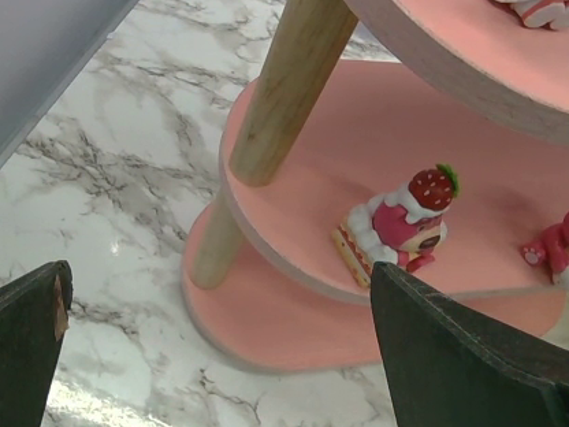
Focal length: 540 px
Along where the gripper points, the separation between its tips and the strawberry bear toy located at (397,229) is 8.2 cm.
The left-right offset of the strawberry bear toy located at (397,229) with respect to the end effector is 8.4 cm right.
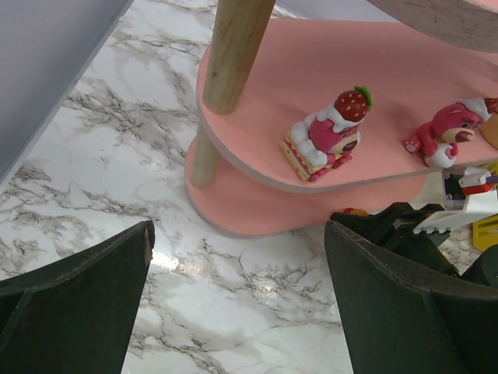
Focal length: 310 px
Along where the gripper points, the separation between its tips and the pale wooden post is 9.6 cm.
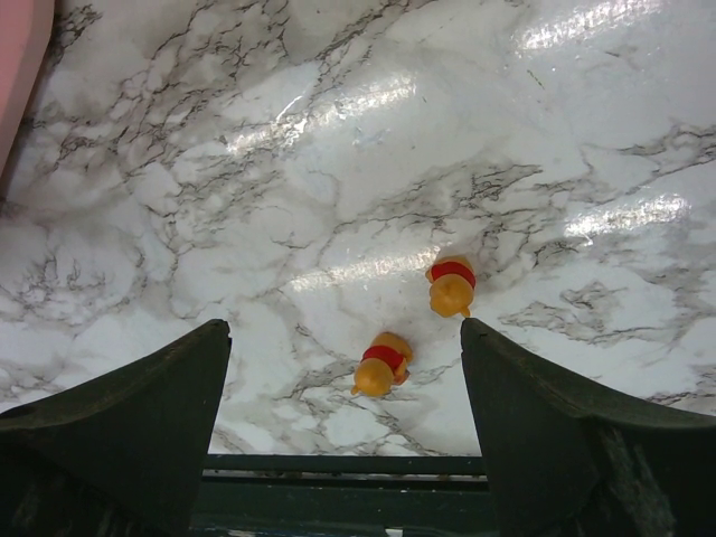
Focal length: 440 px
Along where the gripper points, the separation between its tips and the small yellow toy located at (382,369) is 5.5 cm.
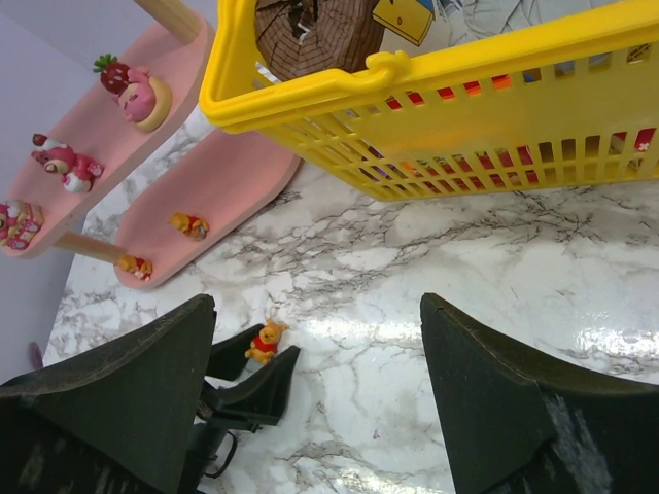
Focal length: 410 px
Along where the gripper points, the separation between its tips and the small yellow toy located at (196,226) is 30.2 cm.
